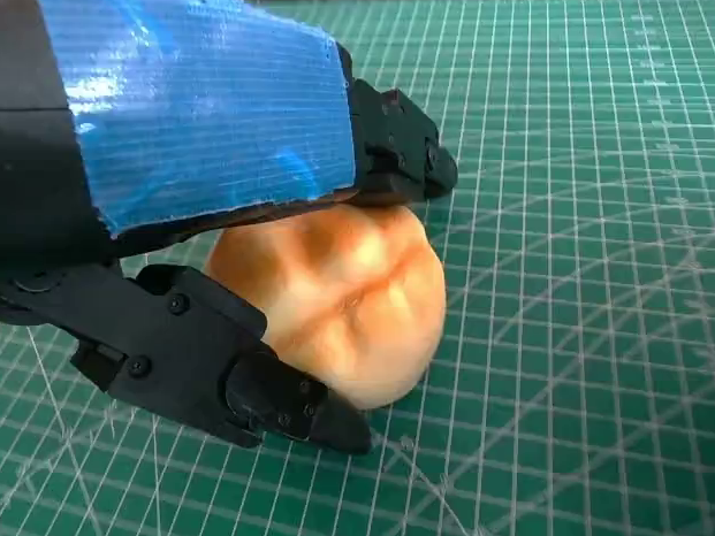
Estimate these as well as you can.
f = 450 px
Which is the more distant of the point at <389, 438> and the point at <296, 13>? Reply in plain English.

The point at <296, 13>, I'd say.

Compare the depth of the point at <496, 108> and the point at <486, 312>. Which is farther? Reply in plain English.

My answer is the point at <496, 108>.

For this image, is the camera closer to the point at <458, 21> or not, when compared with the point at <611, 181>? Reply YES or NO.

NO

If I'm looking through this camera, how far away is the point at <614, 307>? Reply in plain English.

Depth: 15.1 centimetres.

